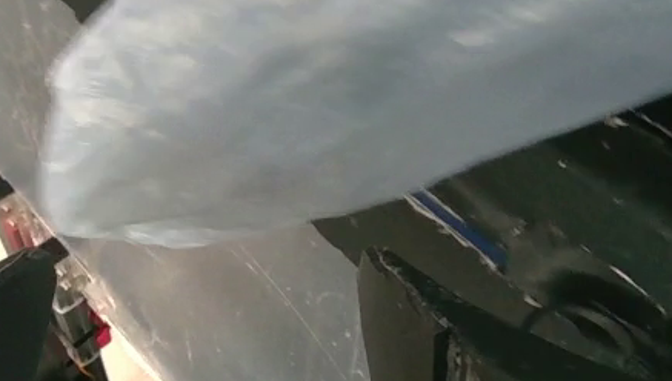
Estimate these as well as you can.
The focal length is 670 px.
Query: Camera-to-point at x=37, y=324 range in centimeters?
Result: Close to 13.4 cm.
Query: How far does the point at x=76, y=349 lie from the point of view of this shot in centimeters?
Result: Depth: 82.9 cm.
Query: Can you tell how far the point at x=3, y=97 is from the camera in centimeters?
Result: I'd estimate 50.5 cm.
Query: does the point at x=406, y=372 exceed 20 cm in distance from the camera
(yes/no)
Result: No
